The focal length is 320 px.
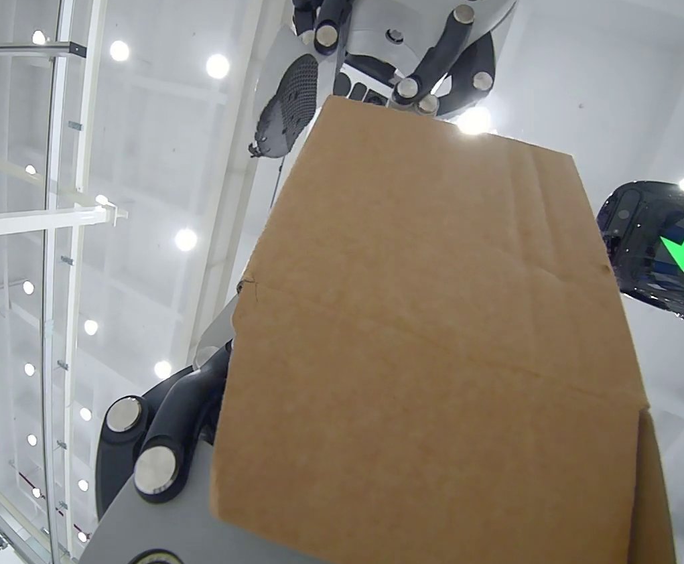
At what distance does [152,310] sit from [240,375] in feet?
14.850

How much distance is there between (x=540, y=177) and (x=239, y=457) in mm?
106

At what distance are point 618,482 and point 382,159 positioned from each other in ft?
0.281

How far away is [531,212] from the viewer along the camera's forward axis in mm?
91

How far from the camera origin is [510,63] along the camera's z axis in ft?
9.055

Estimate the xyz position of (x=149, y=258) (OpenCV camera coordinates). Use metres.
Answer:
(-2.426, -0.259, 3.648)

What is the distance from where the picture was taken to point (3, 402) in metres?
4.693

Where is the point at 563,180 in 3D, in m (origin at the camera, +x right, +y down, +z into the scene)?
(0.064, -0.029, 0.099)

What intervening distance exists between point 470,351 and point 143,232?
4.351 m

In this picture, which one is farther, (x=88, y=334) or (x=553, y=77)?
(x=88, y=334)

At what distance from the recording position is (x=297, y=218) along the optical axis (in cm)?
7.8

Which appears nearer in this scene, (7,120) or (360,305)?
(360,305)

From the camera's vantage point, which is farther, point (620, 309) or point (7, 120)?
point (7, 120)

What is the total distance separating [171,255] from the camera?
11.673ft

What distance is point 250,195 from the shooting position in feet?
10.438

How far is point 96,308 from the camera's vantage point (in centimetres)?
407.9

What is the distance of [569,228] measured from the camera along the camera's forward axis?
0.296 ft
